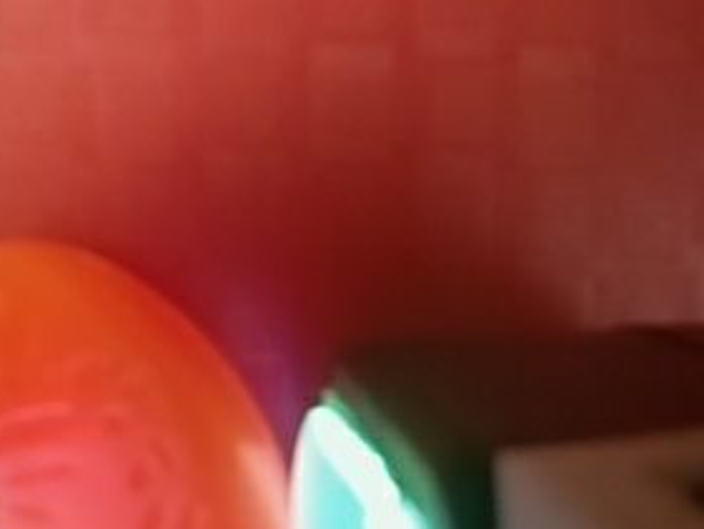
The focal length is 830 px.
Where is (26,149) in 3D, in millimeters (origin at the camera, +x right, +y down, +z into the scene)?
(-24, -8, 59)

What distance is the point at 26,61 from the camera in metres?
0.058

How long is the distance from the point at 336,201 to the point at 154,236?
15 millimetres

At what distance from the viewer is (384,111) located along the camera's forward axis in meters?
0.066

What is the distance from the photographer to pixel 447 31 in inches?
2.62

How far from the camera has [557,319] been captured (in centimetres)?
7.2

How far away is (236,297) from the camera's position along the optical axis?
0.065 metres

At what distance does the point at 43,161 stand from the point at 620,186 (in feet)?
0.151

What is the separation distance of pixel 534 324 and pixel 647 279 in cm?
1.0

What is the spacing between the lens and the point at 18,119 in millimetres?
59

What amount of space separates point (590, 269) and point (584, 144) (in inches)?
0.39

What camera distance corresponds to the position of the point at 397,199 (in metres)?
0.067

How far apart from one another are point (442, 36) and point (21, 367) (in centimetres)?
4.1

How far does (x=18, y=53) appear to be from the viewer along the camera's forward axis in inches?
2.29

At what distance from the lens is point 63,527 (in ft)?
0.188

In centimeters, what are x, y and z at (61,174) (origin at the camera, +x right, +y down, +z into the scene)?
(-2.2, -0.7, 6.0)

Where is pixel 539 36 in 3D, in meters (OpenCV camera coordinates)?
(0.015, -0.018, 0.069)
